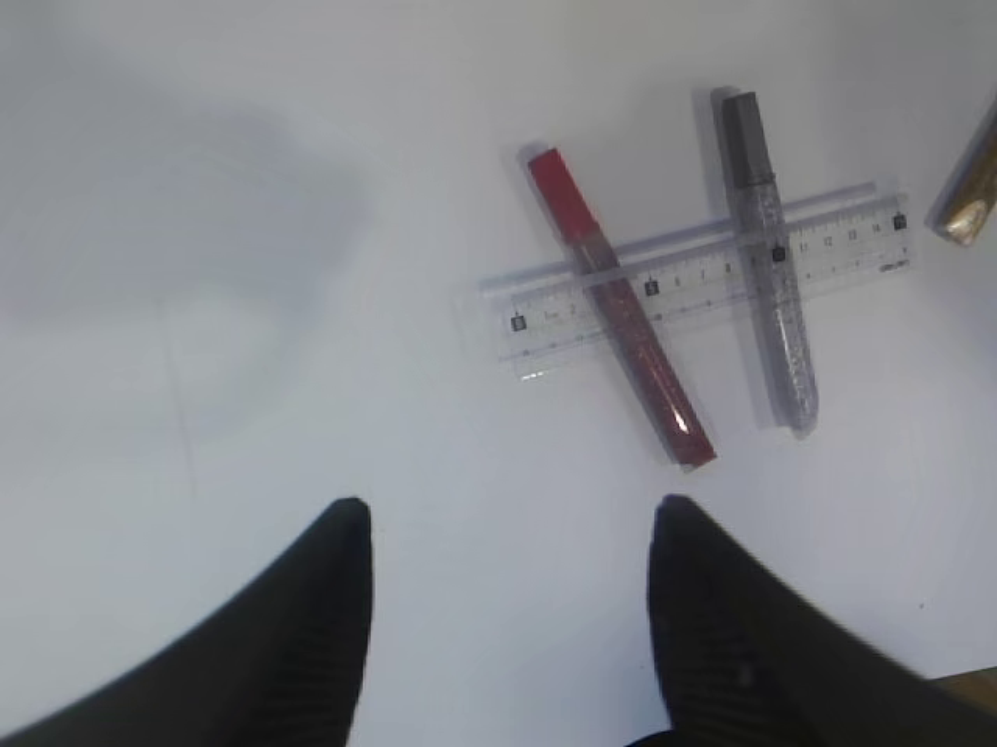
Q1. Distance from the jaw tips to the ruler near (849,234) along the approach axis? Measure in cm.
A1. Approximately 18.5 centimetres.

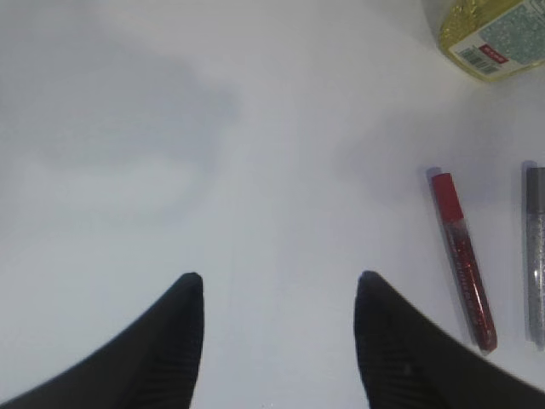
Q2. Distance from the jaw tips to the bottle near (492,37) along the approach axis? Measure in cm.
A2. Approximately 16.8 centimetres.

